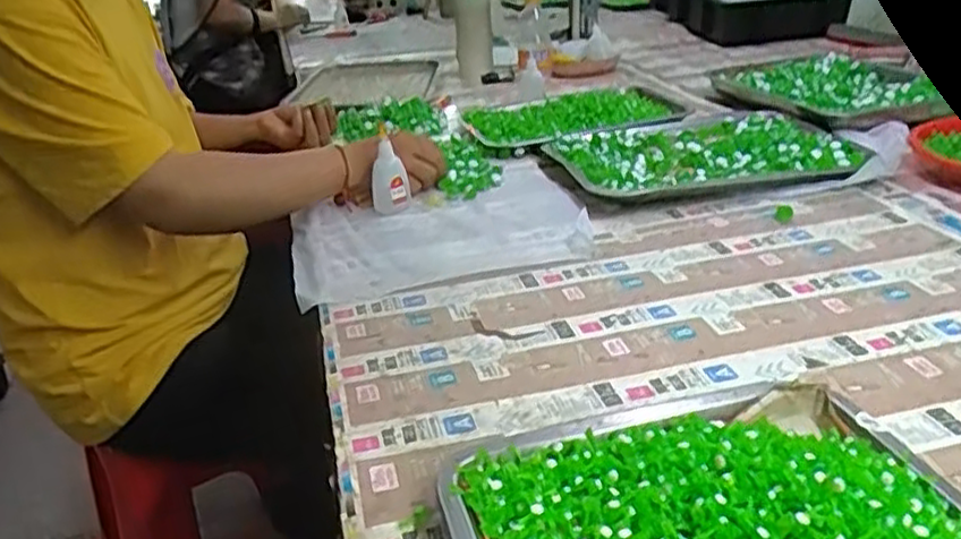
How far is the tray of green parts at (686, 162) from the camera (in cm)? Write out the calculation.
Edge pixels: (566, 172), (847, 139)
True size: about 35.2 cm
Apparent size = sqrt((847 - 566)^2 + (172 - 139)^2) = 283 px
Focal length: about 780 px
Distance = focal length * true size / apparent size = 780 * 35.2 / 283 = 97.0 cm
